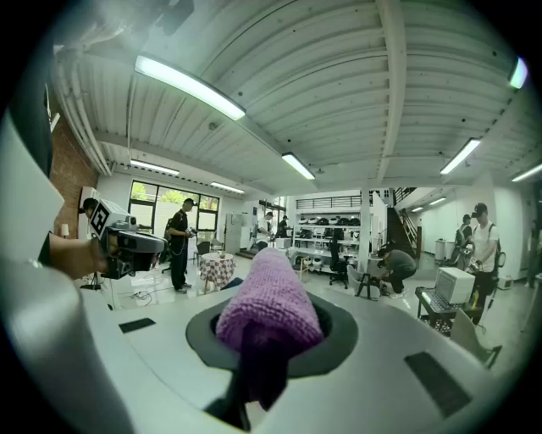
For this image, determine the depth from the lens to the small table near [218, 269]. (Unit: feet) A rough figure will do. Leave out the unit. 7
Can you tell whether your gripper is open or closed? Not clearly from this view
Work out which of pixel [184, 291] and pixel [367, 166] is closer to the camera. pixel [184, 291]
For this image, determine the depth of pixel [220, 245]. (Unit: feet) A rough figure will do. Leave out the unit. 17
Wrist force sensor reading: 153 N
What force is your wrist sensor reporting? My wrist sensor is reporting 153 N.
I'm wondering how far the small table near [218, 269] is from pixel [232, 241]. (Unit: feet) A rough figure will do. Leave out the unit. 12
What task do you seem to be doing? I seem to be handling a soft, knitted-looking item over a pale surface, though the exact task isn't clear.
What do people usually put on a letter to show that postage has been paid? A stamp
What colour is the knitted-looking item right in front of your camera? Purple
